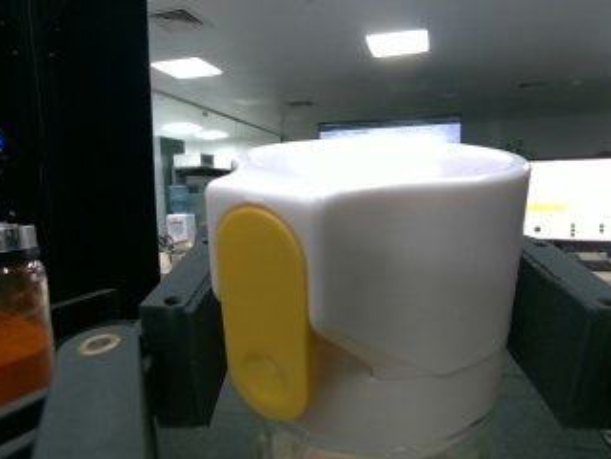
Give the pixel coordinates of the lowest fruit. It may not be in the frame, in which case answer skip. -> skip
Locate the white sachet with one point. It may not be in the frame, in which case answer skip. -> skip
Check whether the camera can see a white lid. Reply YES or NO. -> YES
